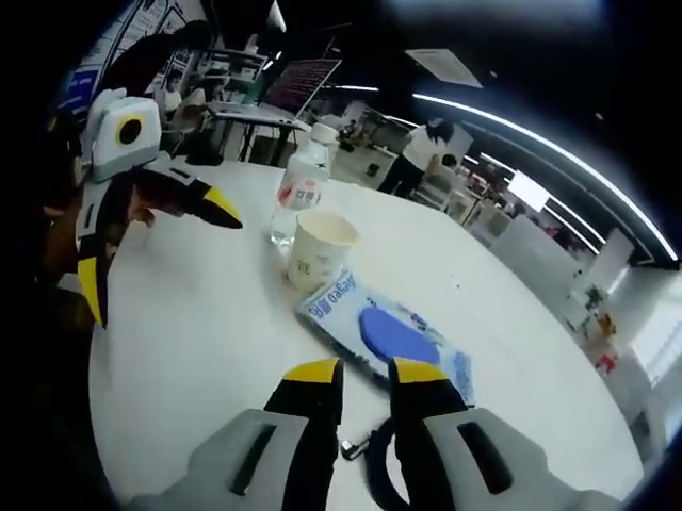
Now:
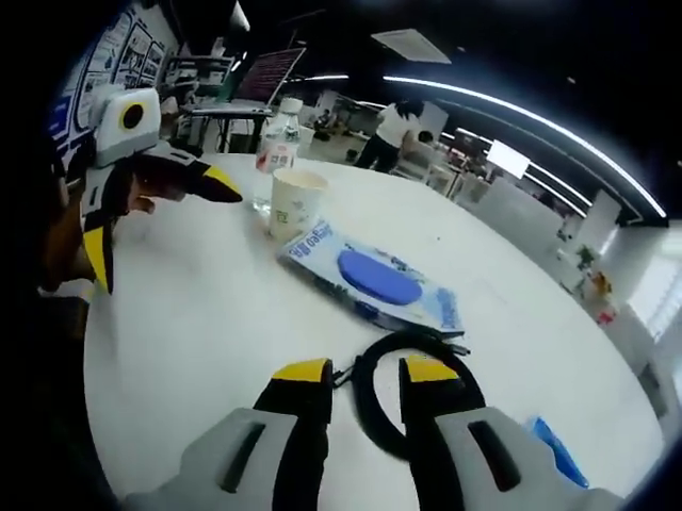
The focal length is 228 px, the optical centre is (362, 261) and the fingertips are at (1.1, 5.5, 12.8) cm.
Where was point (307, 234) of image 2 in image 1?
[329, 288]
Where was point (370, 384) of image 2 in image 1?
[383, 460]
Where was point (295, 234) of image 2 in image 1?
[317, 286]
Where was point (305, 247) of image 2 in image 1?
[326, 304]
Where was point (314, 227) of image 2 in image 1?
[338, 279]
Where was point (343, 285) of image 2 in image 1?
[364, 355]
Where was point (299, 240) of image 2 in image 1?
[321, 294]
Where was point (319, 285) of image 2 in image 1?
[338, 350]
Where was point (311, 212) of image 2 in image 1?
[337, 265]
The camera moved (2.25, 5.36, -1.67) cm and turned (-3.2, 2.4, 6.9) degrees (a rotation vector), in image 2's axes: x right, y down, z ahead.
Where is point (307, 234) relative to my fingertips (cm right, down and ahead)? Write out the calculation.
Same point in image 1: (329, 288)
Lens distortion: small
Without the rotation = (329, 288) rotated by (3.2, -2.4, -6.9) degrees = (322, 280)
Parallax in y = 280 - 234 = 46 px
Pixels from centre = 280 - 261 = 19 px
Depth = (focal length * move down - pixels from centre * move ahead) / parallax = (228 * 5.36 - 19 * (-1.67)) / 46 = (1222.08 - (-31.73)) / 46 = 1253.81 / 46 = 27.3 cm
Right of the camera ≈ -6.7 cm
Down from the camera ≈ -3.3 cm
From the fingertips = (right, down, depth) - fingertips = (-6.7, -3.3, 27.3) - (1.1, 5.5, 12.8) = (-7.8, -8.8, 14.5) cm
Would closing now pinch that exact spot? no
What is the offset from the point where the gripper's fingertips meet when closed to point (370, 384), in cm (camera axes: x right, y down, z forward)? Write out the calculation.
Same point in image 1: (383, 460)
Lens distortion: too large to triangulate
Estimated depth ≈ 15.0 cm
Right of the camera ≈ 0.6 cm
Down from the camera ≈ 9.0 cm
From the fingertips = (right, down, depth) - fingertips = (0.6, 9.0, 15.0) - (1.1, 5.5, 12.8) = (-0.5, 3.5, 2.2) cm
Would closing now pinch that exact spot? no
